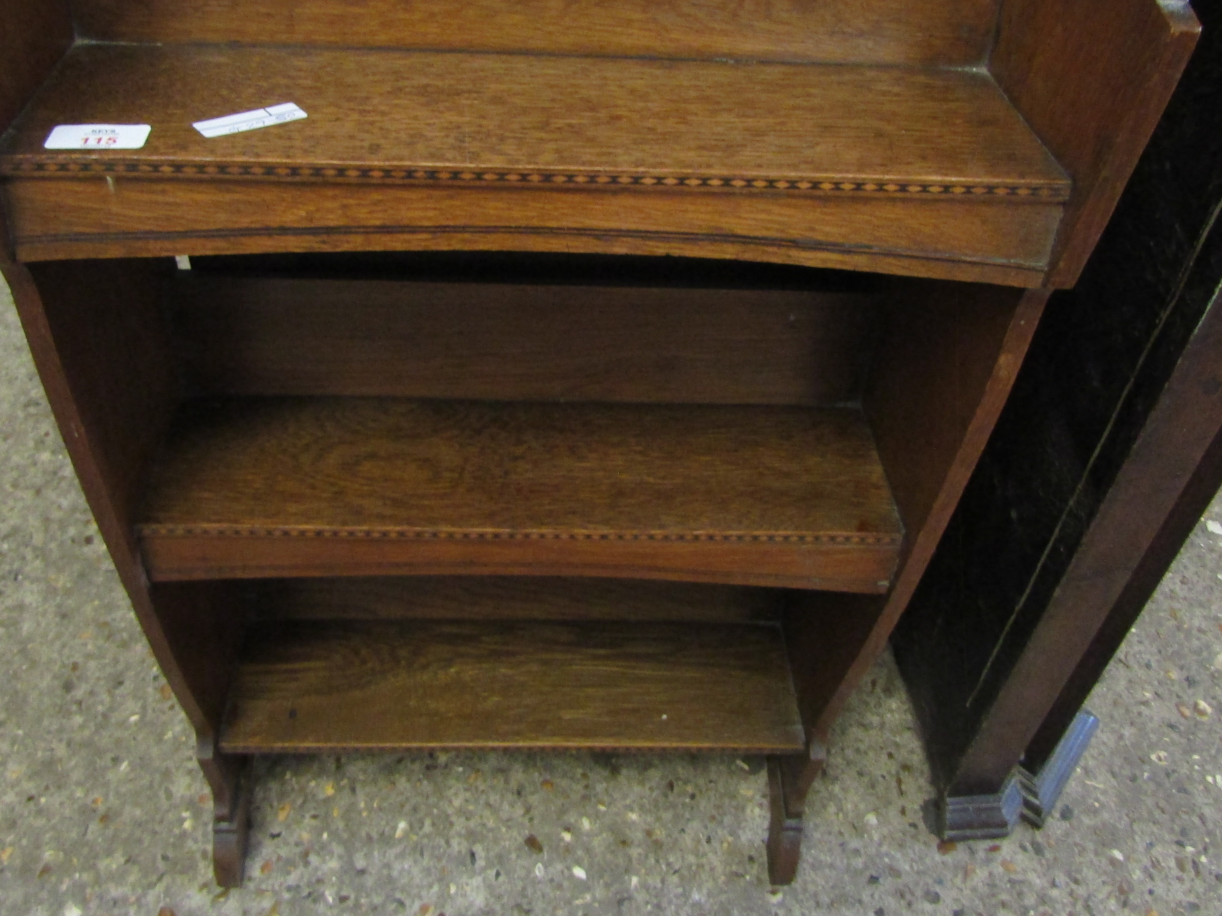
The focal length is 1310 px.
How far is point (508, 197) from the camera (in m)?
0.574
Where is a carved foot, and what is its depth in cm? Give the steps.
Position in the image: (782, 830)
Endpoints: (776, 757), (785, 883)
Span in the image = sqrt((785 - 776)^2 + (883 - 757)^2) = 126 px
Actual span ≈ 8.5 cm
Depth = focal length * actual span / span in the image = 1310 * 8.5 / 126 = 88.4 cm
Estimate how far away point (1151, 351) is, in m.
0.678
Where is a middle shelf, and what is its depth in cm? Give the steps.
Position in the image: (523, 493)
Endpoints: (153, 487), (892, 503)
Span in the image = sqrt((892 - 153)^2 + (503 - 487)^2) = 739 px
Actual span ≈ 42.4 cm
Depth = focal length * actual span / span in the image = 1310 * 42.4 / 739 = 75.2 cm
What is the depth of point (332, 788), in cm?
92.5
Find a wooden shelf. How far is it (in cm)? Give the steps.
Position in the image: (539, 161)
Endpoints: (4, 143), (1065, 179)
Span in the image = sqrt((1065 - 4)^2 + (179 - 143)^2) = 1062 px
Actual span ≈ 47.4 cm
Depth = focal length * actual span / span in the image = 1310 * 47.4 / 1062 = 58.5 cm
